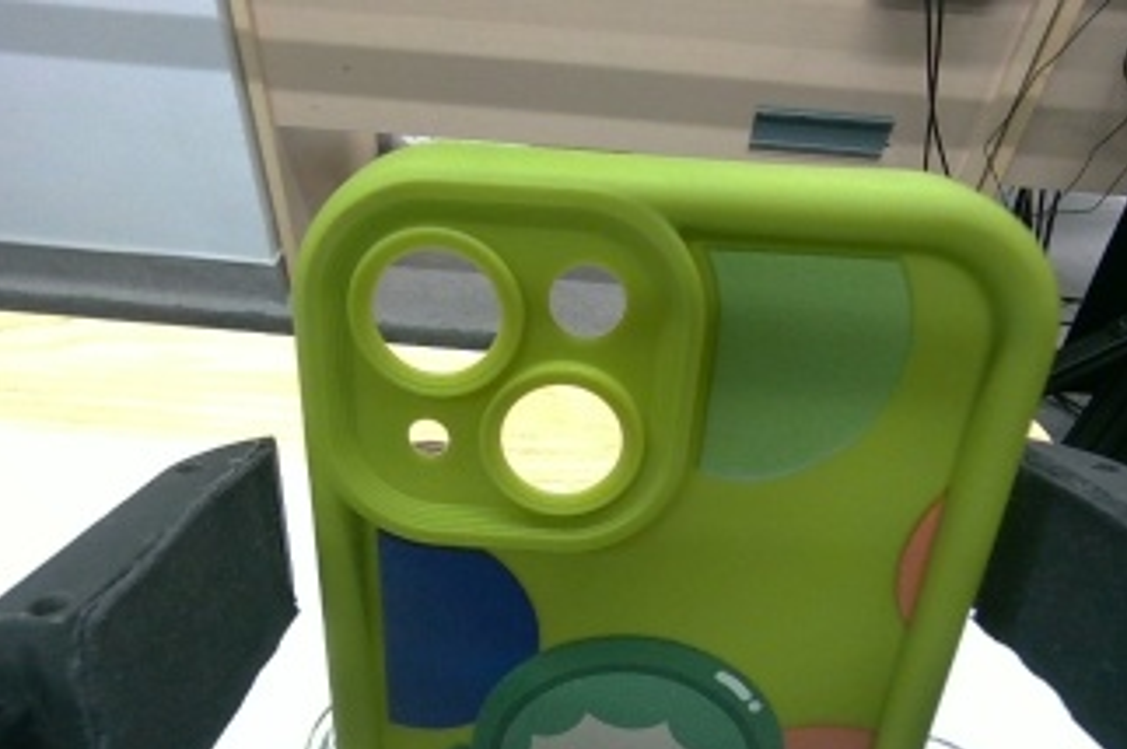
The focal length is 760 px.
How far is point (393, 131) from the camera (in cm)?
125.5
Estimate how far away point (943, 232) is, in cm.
7.1
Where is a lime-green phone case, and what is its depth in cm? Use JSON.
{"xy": [666, 526], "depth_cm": 8.6}
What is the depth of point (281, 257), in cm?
140.2
